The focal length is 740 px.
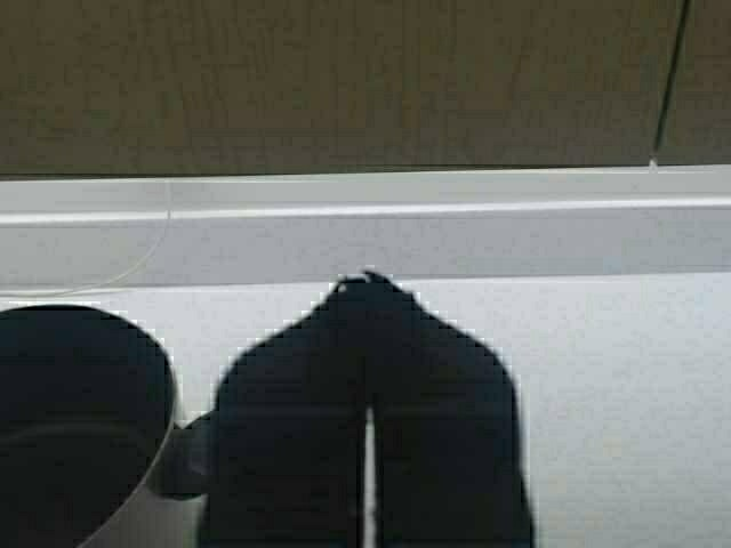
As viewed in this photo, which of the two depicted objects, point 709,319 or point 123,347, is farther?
point 709,319

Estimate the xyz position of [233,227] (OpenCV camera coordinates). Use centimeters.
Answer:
(-16.1, -2.9, 71.8)

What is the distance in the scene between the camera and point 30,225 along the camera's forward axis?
722mm

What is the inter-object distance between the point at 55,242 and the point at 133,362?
265mm

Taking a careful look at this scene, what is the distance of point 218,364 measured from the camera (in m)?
0.685

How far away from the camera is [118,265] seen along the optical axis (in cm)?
74.8

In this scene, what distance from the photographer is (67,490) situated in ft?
1.803

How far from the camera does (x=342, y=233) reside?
28.12 inches

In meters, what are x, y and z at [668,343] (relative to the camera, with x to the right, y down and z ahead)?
(0.267, 0.085, 0.721)

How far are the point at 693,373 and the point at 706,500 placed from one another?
14.7 cm

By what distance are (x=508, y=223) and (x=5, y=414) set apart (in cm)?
46.0

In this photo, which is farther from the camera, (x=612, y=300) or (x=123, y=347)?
(x=612, y=300)

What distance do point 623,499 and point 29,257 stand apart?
2.003 feet

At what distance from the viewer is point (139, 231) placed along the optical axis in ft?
2.373

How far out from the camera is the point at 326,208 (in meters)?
0.703

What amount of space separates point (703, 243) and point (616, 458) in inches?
9.38

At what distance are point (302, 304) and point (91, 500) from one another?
0.277 metres

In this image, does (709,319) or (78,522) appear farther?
(709,319)

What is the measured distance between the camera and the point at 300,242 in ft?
2.356

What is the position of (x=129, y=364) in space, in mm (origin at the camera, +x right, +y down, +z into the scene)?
(-197, 79, 537)

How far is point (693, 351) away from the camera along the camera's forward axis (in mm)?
711
